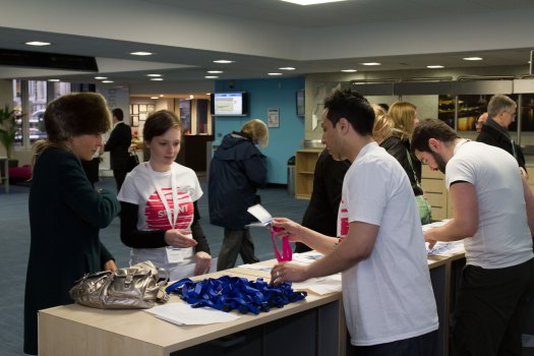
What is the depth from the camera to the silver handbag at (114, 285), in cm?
258.8
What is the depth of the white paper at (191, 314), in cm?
252.0
